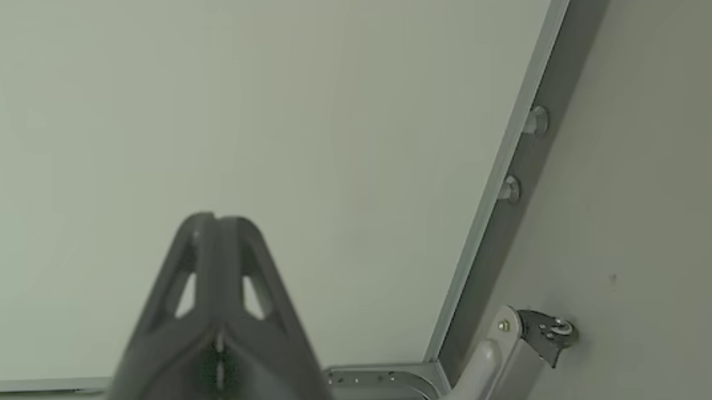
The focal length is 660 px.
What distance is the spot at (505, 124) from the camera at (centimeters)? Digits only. 73.8
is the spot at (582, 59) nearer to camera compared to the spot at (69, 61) No
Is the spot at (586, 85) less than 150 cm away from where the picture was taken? Yes
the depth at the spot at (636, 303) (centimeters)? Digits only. 67.9
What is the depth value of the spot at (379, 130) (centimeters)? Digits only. 70.5
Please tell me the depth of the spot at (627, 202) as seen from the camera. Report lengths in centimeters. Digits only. 68.9
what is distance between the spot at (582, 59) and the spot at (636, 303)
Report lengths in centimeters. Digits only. 25.3
